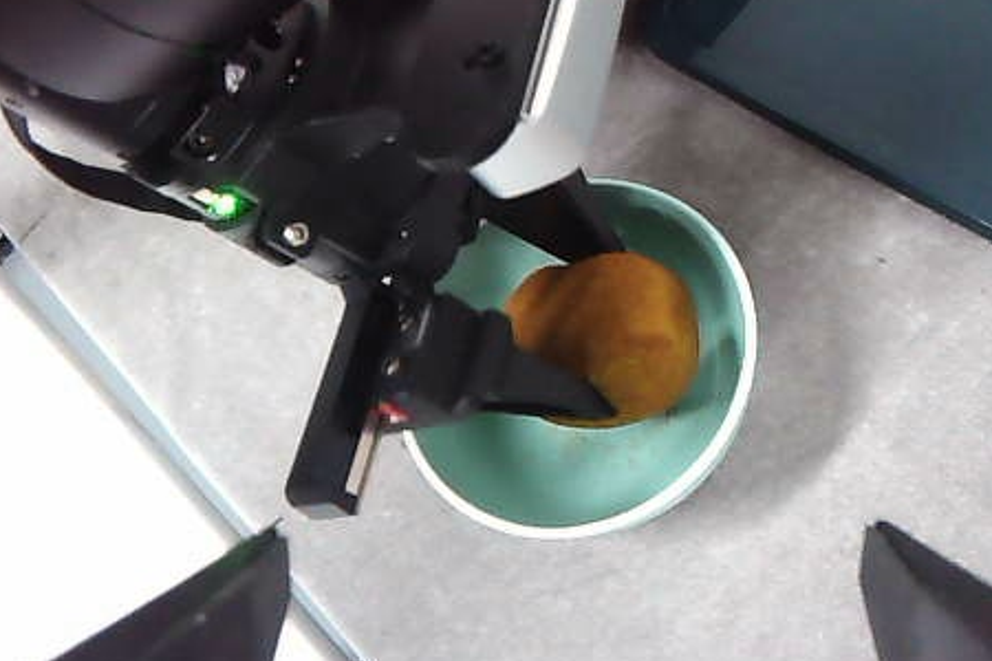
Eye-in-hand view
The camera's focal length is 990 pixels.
Right now, the bowl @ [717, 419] is 0.19 m from the gripper tips.
The separation between the fingertips and the yellowish fruit measures 0.17 m.
